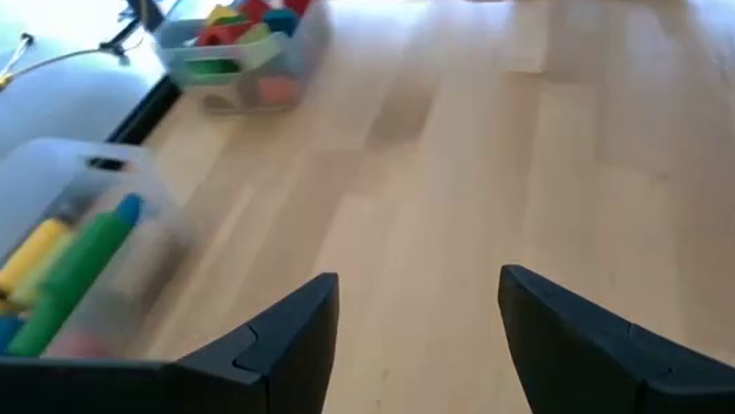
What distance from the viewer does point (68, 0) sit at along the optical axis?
3181 millimetres

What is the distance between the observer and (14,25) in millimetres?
3058

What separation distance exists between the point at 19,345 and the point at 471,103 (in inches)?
15.51

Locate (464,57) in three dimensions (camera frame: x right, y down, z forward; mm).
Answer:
(98, -152, 454)

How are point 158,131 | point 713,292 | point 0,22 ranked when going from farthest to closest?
point 0,22
point 158,131
point 713,292

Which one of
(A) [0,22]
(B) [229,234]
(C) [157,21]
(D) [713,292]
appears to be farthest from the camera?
(A) [0,22]

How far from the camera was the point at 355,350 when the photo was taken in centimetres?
28.3

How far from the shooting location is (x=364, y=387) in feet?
0.878

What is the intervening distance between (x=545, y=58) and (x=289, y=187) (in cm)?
27.3

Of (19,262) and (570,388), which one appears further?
(19,262)

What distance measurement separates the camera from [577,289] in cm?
28.1

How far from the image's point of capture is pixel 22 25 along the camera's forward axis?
3.039 metres

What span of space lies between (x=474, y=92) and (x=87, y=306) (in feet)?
1.160

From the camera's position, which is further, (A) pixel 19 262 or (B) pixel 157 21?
(B) pixel 157 21

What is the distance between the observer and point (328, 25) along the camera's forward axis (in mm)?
519

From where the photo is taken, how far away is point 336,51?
50.3 centimetres

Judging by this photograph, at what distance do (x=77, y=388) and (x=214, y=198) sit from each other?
14.78 inches

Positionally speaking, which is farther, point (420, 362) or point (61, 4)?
point (61, 4)

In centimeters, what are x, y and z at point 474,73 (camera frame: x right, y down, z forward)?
(10.4, -13.0, 43.5)

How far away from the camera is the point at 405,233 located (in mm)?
333

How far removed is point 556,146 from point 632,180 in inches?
2.40

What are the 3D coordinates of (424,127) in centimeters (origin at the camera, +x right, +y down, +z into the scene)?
(5.1, -7.1, 40.0)

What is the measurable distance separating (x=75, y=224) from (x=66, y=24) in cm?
332.2
